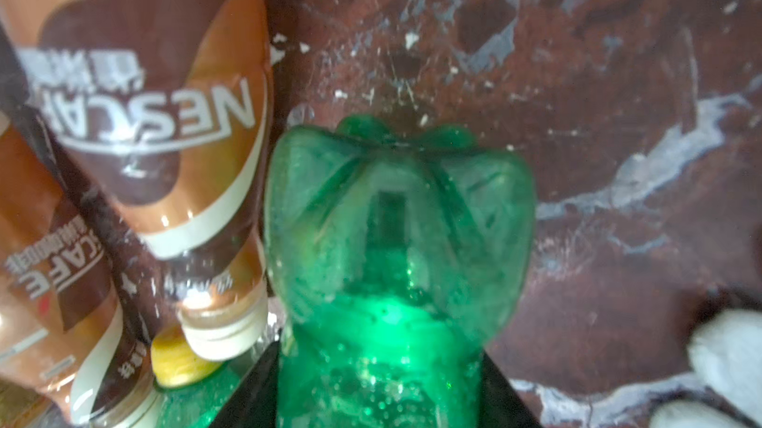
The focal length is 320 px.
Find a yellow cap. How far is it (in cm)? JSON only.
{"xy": [179, 369], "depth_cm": 13.4}
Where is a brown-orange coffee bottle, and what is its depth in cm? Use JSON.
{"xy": [26, 310], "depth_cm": 12.1}
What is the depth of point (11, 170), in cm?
12.4
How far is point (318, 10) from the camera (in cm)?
10.7
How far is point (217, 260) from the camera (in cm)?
9.6
